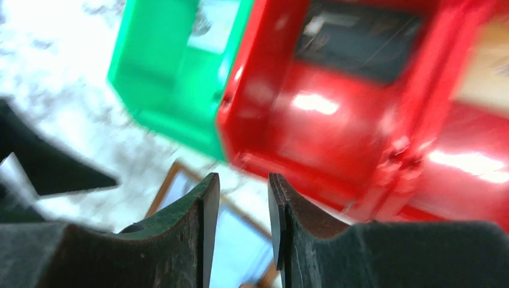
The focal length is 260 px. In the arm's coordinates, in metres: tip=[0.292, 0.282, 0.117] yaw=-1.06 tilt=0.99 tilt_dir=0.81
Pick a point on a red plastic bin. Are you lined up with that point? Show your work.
Red plastic bin: pixel (317, 125)
Going straight down, the gripper lands at: (293, 169)
Error right in the image ≈ 0.022 m
Error up in the image ≈ 0.040 m
Image right, in the arm's axes = (cos(yaw), sin(yaw)) = (cos(-1.06), sin(-1.06)) = (0.489, -0.872)
Image up, in the arm's axes = (-sin(yaw), cos(yaw)) = (0.872, 0.489)
Move = error right × image right + error up × image up = 0.022 × (0.489, -0.872) + 0.040 × (0.872, 0.489) = (0.046, 0.000) m
Goal = tip + move = (0.292, 0.282) + (0.046, 0.000) = (0.338, 0.282) m
Distance to move = √(0.046² + 0.000²) = 0.046 m
Lined up (within 0.02 m)? 0.046 ≥ 0.02, so no
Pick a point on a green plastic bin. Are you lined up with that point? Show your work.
Green plastic bin: pixel (174, 57)
Going straight down, the gripper lands at: (293, 169)
Error right in the image ≈ -0.126 m
Error up in the image ≈ 0.121 m
Image right, in the arm's axes = (cos(yaw), sin(yaw)) = (cos(-1.06), sin(-1.06)) = (0.489, -0.872)
Image up, in the arm's axes = (-sin(yaw), cos(yaw)) = (0.872, 0.489)
Move = error right × image right + error up × image up = -0.126 × (0.489, -0.872) + 0.121 × (0.872, 0.489) = (0.044, 0.169) m
Goal = tip + move = (0.292, 0.282) + (0.044, 0.169) = (0.336, 0.451) m
Distance to move = √(0.044² + 0.169²) = 0.175 m
Lined up (within 0.02 m)? 0.175 ≥ 0.02, so no
